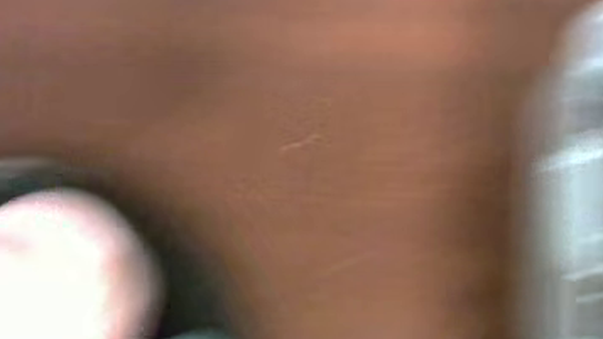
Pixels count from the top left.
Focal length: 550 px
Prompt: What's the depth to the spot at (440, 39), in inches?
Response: 14.4 in.

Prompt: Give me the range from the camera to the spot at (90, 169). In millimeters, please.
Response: 390 mm.

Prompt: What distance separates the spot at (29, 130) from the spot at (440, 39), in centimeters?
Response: 28.9 cm.

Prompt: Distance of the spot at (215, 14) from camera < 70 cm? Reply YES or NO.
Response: YES.

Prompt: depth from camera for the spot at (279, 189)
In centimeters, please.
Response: 36.1 cm.

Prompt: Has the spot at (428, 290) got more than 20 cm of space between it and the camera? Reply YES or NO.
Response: YES.

